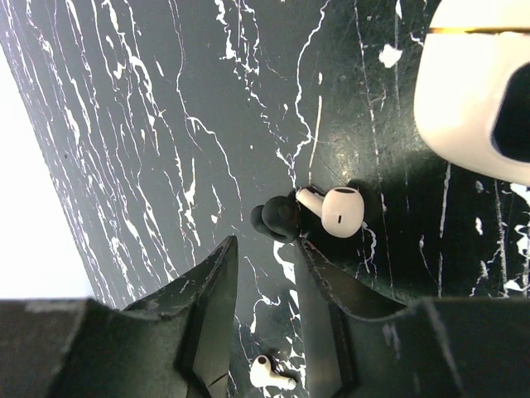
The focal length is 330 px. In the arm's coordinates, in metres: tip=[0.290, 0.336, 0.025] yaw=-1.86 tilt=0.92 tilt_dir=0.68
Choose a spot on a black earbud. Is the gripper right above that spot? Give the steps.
Black earbud: pixel (273, 220)
Going straight down, the gripper lands at: (269, 242)
Error right in the picture ≈ 0.006 m
Error up in the picture ≈ 0.014 m
Picture right, in the arm's axes = (cos(yaw), sin(yaw)) = (cos(-1.86), sin(-1.86)) = (-0.285, -0.958)
Picture up, in the arm's axes = (-sin(yaw), cos(yaw)) = (0.958, -0.285)
Move = error right × picture right + error up × picture up = 0.006 × (-0.285, -0.958) + 0.014 × (0.958, -0.285) = (0.012, -0.010) m
New position = tip + move = (0.290, 0.336) + (0.012, -0.010) = (0.302, 0.326) m
Length of the move = √(0.012² + (-0.010)²) = 0.016 m
Lined up (within 0.02 m)? 0.016 < 0.02, so yes
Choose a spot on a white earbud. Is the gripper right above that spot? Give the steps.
White earbud: pixel (341, 209)
Going straight down, the gripper lands at: (269, 242)
Error right in the picture ≈ 0.037 m
Error up in the picture ≈ 0.028 m
Picture right, in the arm's axes = (cos(yaw), sin(yaw)) = (cos(-1.86), sin(-1.86)) = (-0.285, -0.958)
Picture up, in the arm's axes = (-sin(yaw), cos(yaw)) = (0.958, -0.285)
Move = error right × picture right + error up × picture up = 0.037 × (-0.285, -0.958) + 0.028 × (0.958, -0.285) = (0.016, -0.043) m
New position = tip + move = (0.290, 0.336) + (0.016, -0.043) = (0.306, 0.293) m
Length of the move = √(0.016² + (-0.043)²) = 0.046 m
Lined up (within 0.02 m)? 0.046 ≥ 0.02, so no
